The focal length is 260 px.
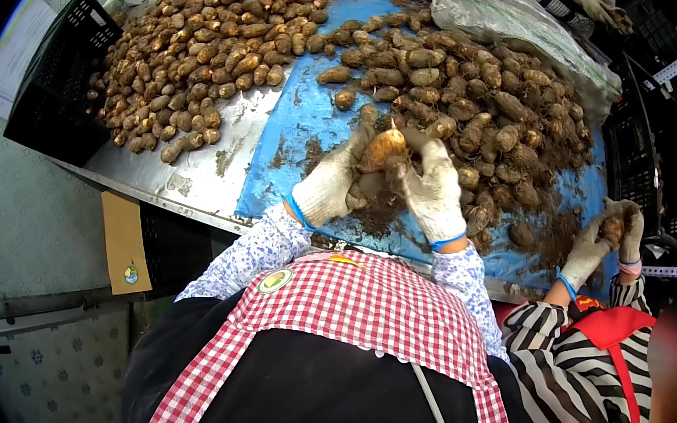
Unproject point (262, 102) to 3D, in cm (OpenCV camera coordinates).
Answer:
(-17.9, -25.3, 55.9)

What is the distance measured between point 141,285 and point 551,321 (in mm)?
1141

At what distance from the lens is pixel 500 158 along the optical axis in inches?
15.97

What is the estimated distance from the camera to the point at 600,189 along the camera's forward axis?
0.50 m

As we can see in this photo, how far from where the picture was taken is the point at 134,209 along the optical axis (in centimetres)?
74.6

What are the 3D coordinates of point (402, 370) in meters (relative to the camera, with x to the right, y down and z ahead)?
(0.046, 0.119, 0.166)

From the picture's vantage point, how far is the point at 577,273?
0.29 m

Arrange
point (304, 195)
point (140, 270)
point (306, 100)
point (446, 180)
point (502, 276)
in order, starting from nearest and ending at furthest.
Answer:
point (446, 180), point (304, 195), point (502, 276), point (306, 100), point (140, 270)

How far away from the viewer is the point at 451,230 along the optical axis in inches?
12.07

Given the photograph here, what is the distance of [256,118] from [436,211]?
0.45 metres

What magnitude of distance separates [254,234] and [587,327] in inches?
21.58

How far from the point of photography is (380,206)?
498mm

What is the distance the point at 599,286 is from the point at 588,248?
0.41 meters

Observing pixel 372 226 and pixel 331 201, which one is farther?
pixel 372 226

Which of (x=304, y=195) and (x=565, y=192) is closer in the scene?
(x=304, y=195)

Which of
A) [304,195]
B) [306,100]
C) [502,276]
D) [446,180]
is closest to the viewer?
[446,180]

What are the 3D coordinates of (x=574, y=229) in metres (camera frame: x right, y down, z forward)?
(0.593, 0.038, 0.466)

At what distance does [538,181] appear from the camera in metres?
0.46

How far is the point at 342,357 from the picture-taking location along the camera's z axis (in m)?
0.17

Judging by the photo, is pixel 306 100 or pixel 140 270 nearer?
pixel 306 100

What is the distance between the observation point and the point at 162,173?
545mm

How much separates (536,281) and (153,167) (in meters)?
0.98

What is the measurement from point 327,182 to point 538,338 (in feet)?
1.36
